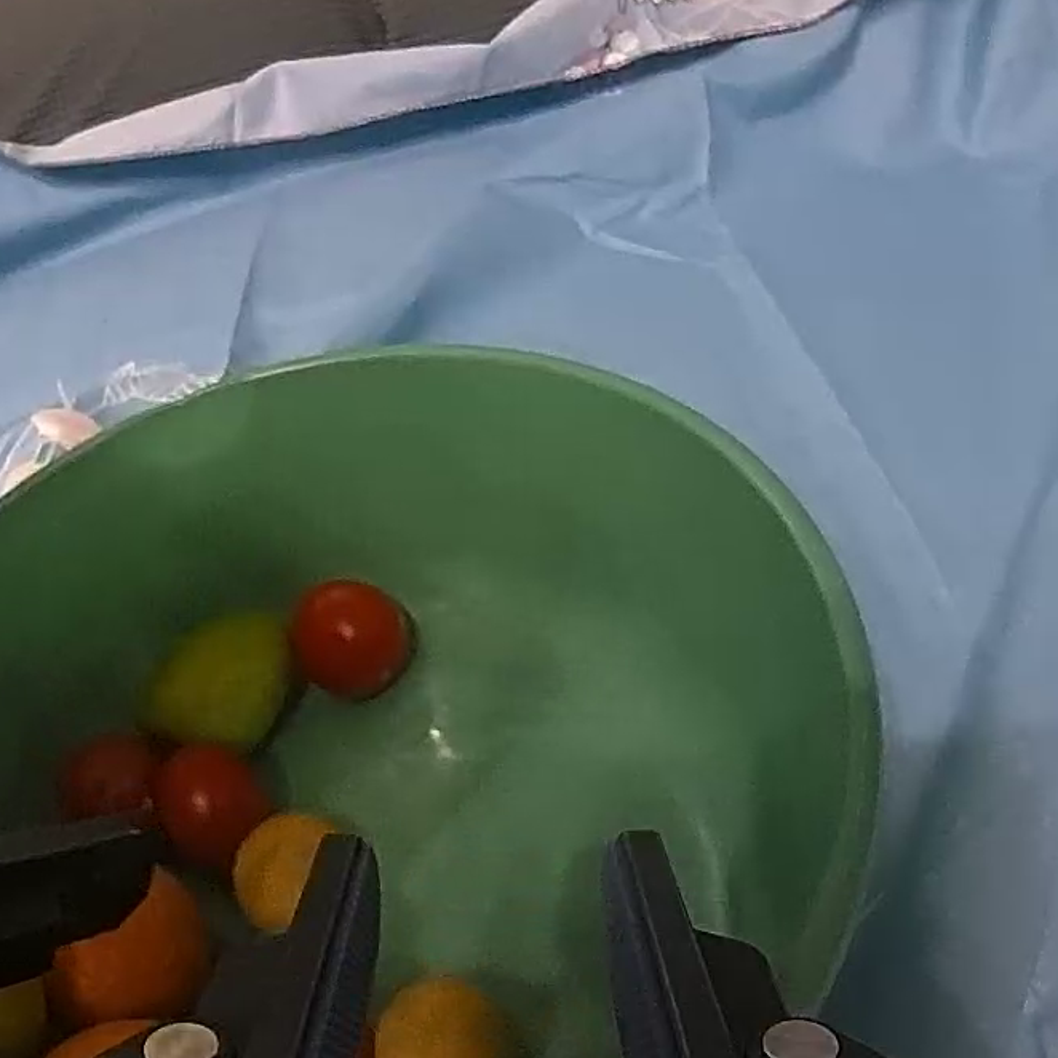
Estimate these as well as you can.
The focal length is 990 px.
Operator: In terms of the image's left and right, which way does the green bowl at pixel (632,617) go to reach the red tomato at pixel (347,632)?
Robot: left
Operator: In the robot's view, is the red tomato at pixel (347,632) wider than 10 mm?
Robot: yes
